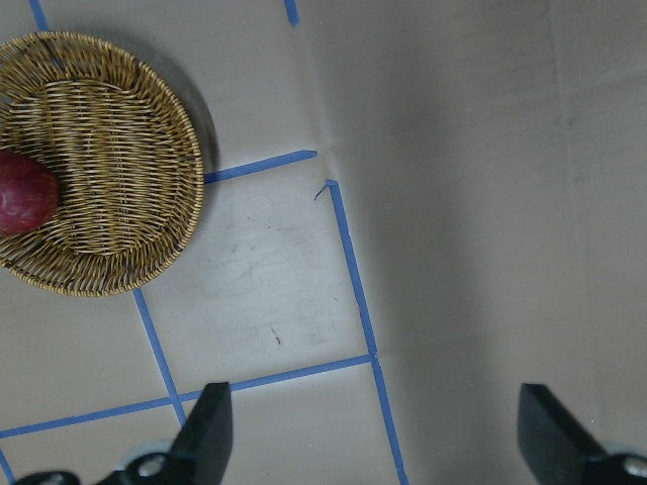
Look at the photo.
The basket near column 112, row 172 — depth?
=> about 47 cm
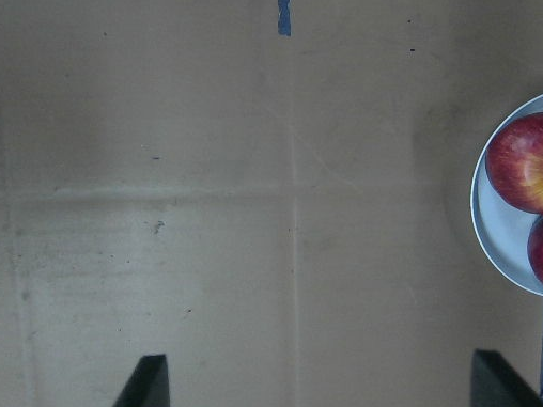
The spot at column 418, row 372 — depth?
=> about 46 cm
